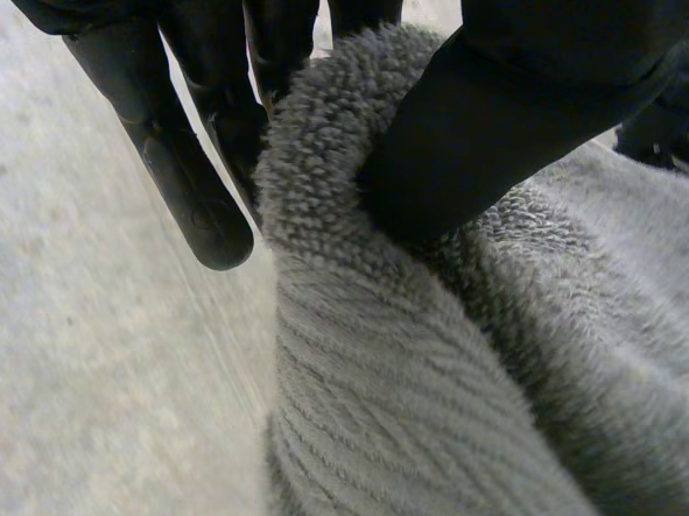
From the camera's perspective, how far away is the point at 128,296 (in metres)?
0.50

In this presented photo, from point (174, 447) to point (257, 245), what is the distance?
251 mm

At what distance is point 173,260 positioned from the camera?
0.53 metres

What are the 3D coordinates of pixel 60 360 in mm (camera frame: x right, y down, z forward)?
(-291, 105, 465)

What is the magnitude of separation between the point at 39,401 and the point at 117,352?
0.268ft

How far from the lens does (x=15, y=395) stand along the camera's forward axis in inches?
17.48

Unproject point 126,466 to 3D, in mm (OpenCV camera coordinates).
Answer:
(-229, 219, 476)

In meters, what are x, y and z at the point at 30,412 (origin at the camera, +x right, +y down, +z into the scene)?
(-0.309, 0.153, 0.447)

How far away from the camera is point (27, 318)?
45.9cm

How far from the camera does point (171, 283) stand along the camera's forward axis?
527mm

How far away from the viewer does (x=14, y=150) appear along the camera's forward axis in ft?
1.56

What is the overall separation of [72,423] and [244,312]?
0.21 meters

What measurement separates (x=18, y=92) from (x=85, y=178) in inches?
4.35

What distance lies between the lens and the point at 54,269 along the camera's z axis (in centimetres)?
47.6

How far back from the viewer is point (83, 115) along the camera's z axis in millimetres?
513

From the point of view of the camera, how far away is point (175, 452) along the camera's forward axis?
49.9cm

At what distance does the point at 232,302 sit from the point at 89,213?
18.5cm
